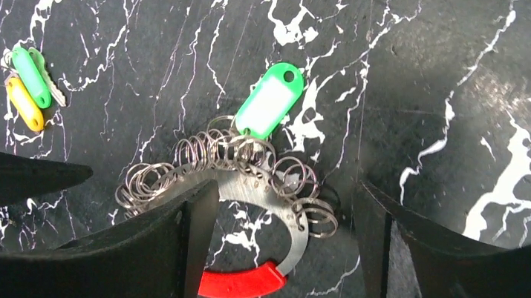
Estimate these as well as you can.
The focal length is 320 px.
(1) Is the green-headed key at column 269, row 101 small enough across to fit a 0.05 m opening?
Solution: yes
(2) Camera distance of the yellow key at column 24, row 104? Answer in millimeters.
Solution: Around 255 mm.
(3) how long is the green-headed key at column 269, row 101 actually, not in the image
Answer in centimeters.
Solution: It measures roughly 4.6 cm.
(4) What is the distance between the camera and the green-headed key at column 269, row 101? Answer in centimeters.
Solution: Around 17.5 cm.
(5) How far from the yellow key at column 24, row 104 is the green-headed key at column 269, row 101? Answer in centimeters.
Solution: They're about 21.9 cm apart.
